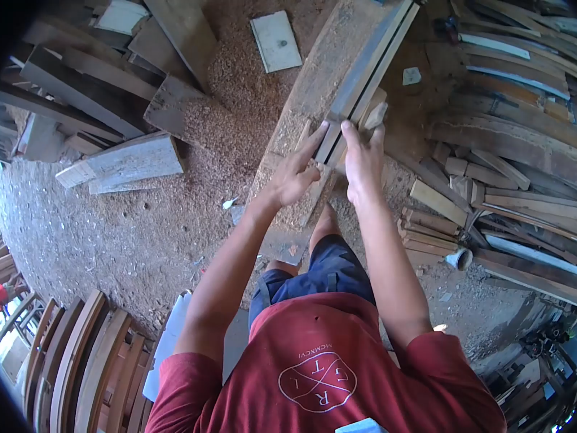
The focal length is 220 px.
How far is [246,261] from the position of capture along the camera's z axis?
0.372 metres

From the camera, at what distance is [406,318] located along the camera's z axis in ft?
0.990

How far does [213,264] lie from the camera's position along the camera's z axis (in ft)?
1.194

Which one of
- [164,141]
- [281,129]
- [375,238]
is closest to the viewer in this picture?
[375,238]

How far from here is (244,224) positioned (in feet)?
1.263

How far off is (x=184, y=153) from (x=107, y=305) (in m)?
1.784

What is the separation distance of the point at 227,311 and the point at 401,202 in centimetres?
125.8

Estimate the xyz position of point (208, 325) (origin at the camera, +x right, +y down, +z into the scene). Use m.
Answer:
(-0.127, 0.165, 0.298)

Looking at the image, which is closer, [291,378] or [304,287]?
[291,378]

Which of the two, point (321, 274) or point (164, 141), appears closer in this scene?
point (321, 274)

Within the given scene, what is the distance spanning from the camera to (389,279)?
0.325m

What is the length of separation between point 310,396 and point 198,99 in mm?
1059

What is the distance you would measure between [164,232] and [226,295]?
120.6 centimetres

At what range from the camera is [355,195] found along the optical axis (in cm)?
33.8

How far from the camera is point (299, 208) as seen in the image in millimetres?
588

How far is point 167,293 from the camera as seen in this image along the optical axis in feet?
4.744

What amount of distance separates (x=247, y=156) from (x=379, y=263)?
92.6 centimetres

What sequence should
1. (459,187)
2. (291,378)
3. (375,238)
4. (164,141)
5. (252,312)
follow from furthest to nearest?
(459,187) → (164,141) → (252,312) → (375,238) → (291,378)

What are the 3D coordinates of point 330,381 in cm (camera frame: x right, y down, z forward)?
(4.7, 19.7, 20.8)

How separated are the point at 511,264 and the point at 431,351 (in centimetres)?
156.0

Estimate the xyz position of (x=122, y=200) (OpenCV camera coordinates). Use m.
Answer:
(-1.139, -0.123, 1.201)

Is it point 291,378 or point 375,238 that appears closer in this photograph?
point 291,378

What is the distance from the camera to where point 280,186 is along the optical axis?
1.245ft
